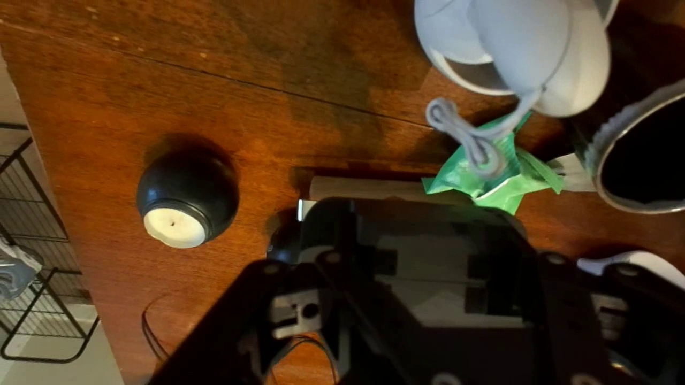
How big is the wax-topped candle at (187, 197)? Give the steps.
True span ≈ 6.8 cm
Endpoints: (170, 153), (205, 242)
Span in the image = √((205 − 170)² + (242 − 153)²) = 96 px
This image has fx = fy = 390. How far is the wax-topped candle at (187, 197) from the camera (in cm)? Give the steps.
Distance from the camera = focal length × true span / span in the image = 390 × 6.8 / 96 = 27.6 cm
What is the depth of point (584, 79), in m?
0.114
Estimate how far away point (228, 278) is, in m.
0.408
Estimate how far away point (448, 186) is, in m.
0.276
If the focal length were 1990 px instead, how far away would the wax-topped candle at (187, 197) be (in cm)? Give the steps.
Distance from the camera = focal length × true span / span in the image = 1990 × 6.8 / 96 = 141.0 cm
